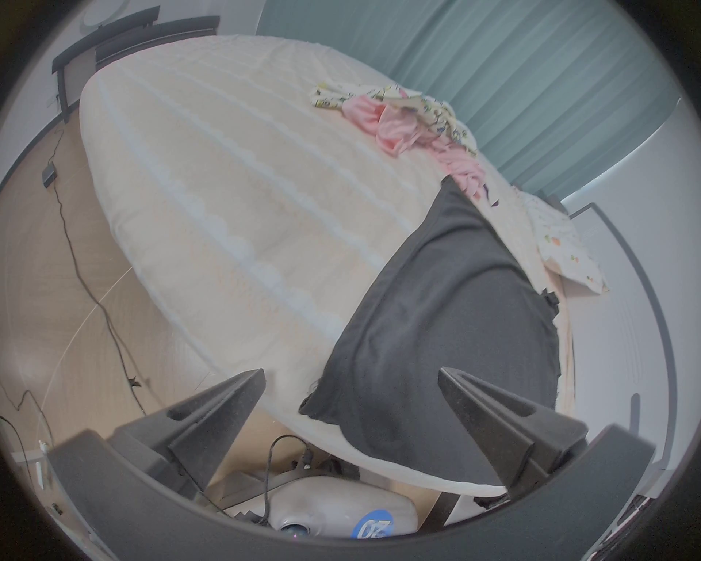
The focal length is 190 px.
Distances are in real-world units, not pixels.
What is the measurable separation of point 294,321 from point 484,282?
0.270 meters

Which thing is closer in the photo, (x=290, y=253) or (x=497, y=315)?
(x=290, y=253)

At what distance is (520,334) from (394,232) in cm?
29.6

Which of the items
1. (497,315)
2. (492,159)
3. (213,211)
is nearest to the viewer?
(213,211)

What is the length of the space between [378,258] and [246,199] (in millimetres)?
129

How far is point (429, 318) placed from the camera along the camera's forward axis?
0.557ft

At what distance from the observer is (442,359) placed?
164mm

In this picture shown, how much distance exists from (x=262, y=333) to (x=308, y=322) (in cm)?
3.2

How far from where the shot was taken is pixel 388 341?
14.3 cm

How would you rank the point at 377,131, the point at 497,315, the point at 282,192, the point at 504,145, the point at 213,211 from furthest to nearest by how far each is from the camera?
the point at 504,145 > the point at 377,131 > the point at 497,315 > the point at 282,192 > the point at 213,211

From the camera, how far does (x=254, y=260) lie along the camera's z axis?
0.419 feet

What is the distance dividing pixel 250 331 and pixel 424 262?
0.178 meters

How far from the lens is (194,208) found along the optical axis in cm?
11.8

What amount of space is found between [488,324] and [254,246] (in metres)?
0.285

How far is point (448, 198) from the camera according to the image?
285 mm

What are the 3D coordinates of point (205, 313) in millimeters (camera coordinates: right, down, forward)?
(-97, 22, 107)

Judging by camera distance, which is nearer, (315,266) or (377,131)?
(315,266)

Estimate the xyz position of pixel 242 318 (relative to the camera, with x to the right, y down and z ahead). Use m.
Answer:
(-0.071, 0.025, 0.113)

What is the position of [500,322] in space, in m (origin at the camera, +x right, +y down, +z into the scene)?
(0.227, 0.063, 0.234)

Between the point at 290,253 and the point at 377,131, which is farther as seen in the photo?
the point at 377,131

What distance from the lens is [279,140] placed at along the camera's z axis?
184mm

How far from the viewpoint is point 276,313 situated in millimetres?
123

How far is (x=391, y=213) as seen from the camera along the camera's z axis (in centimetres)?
21.4
